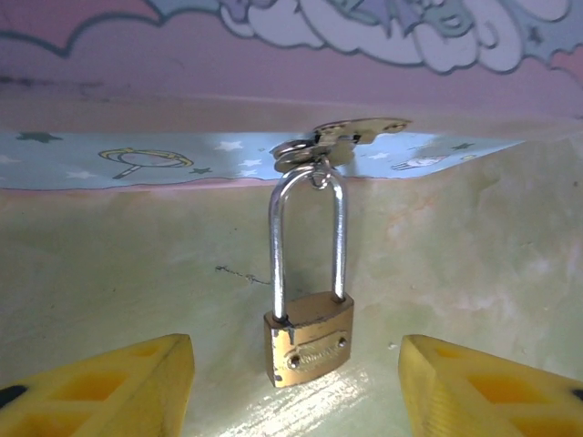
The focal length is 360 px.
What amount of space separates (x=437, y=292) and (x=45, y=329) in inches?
5.83

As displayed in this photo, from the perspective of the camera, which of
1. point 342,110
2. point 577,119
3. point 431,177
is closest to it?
point 342,110

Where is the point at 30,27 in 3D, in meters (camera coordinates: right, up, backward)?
(-0.032, 0.023, -0.043)

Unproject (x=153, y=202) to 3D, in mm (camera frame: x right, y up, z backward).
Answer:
(-45, 5, -117)

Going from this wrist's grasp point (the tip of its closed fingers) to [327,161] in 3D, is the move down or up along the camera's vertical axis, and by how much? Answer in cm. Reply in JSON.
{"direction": "up", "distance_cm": 4.5}

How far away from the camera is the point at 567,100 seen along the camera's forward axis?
0.090m

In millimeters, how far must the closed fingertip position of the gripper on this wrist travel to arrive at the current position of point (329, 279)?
46

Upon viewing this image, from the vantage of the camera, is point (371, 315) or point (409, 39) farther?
point (371, 315)

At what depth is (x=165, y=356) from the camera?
0.077m

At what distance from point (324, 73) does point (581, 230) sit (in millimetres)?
228

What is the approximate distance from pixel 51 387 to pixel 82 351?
1.69 inches

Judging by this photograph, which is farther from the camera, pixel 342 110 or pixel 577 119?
pixel 577 119

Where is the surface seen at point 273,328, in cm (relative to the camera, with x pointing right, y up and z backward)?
(-0.5, -3.3, -10.7)

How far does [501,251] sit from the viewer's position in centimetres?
18.1

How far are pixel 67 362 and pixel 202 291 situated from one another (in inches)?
1.66

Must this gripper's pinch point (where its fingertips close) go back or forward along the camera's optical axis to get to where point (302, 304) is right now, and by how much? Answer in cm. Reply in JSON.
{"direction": "forward", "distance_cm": 2.1}

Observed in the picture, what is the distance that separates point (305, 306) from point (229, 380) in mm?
36

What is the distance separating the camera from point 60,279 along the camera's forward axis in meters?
0.103

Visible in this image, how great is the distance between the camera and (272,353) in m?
0.109

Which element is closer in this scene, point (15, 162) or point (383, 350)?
point (15, 162)

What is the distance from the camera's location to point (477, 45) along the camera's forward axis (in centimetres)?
7.8

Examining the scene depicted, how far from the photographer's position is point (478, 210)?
178 millimetres

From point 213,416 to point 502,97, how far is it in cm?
12.2

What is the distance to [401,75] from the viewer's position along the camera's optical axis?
68 mm

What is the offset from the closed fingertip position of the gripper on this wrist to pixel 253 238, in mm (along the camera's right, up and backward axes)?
(-15, 23, -34)

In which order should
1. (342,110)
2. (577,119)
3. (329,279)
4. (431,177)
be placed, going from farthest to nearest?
1. (431,177)
2. (329,279)
3. (577,119)
4. (342,110)

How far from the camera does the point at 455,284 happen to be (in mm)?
165
